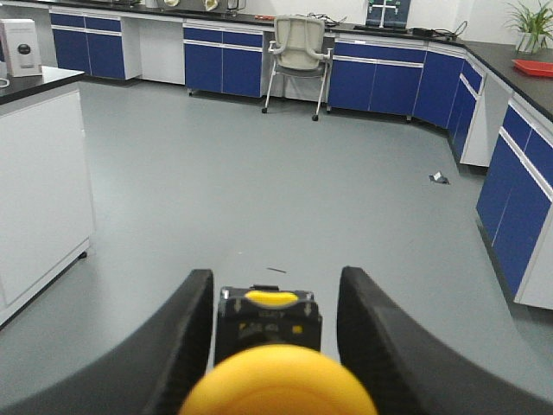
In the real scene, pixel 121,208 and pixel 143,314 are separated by 2.8 feet, point to point.
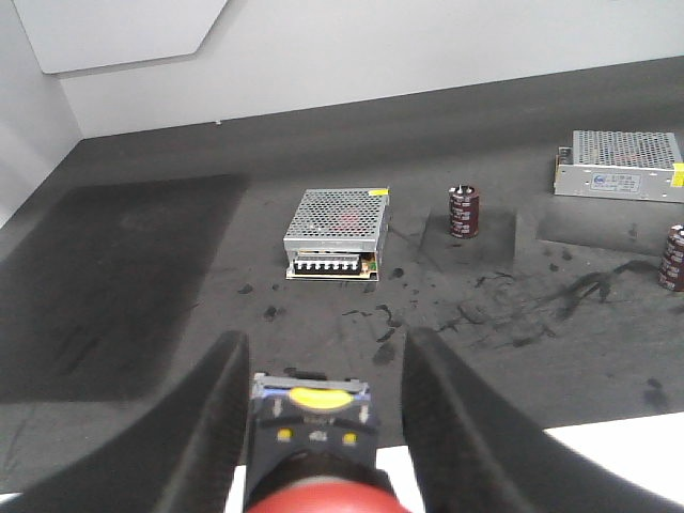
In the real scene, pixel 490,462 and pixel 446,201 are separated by 1.9 feet, point to point.
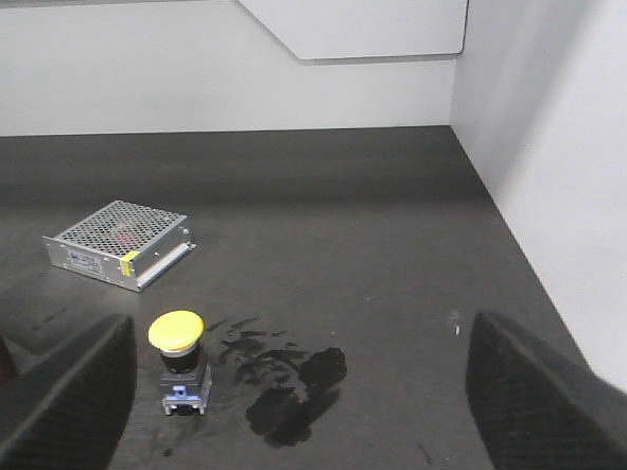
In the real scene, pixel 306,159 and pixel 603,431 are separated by 2.5 feet, point to point.
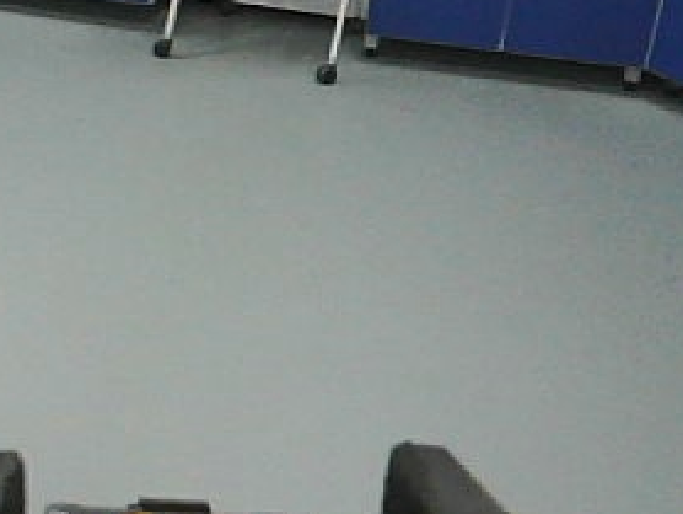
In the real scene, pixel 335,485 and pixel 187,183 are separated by 3.6 feet, point to point.
